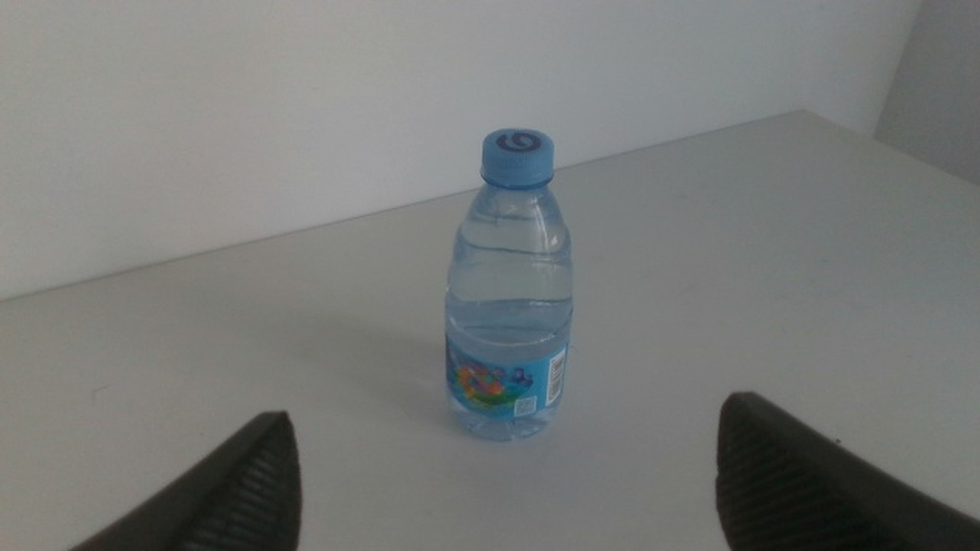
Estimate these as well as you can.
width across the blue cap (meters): 0.031
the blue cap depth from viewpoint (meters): 0.303
